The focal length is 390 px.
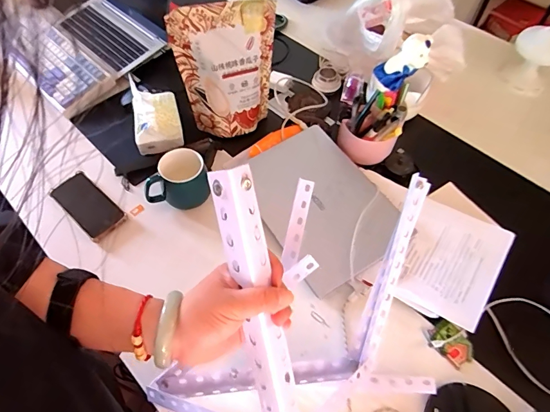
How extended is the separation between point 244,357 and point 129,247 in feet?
1.001

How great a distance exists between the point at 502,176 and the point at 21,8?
133.5 cm

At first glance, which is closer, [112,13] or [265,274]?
[265,274]

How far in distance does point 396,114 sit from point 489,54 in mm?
509

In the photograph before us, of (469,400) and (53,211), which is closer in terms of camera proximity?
(469,400)

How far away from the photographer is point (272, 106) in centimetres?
90.7

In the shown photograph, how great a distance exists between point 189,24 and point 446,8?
2.057 feet

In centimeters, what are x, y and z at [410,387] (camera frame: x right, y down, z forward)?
(19.5, 26.3, 56.9)

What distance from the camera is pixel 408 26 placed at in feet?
3.053

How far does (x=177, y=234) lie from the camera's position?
28.86 inches

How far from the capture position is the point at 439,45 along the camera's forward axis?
891 mm

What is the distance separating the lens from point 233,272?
36.1 centimetres

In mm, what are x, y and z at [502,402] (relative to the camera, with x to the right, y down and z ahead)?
(335, 290, 584)

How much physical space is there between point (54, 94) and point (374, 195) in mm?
758

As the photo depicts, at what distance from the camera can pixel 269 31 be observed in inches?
29.84

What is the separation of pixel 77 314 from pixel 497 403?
1.896 ft

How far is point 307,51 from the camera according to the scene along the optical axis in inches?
41.66

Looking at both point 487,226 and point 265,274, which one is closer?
point 265,274

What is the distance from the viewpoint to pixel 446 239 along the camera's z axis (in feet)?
2.350

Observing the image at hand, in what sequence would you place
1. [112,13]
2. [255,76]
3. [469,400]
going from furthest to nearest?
[112,13], [255,76], [469,400]

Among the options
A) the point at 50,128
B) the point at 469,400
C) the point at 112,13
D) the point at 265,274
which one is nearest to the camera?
the point at 265,274

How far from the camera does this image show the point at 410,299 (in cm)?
65.0

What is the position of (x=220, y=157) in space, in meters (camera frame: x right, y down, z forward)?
(-0.118, -0.103, 0.834)
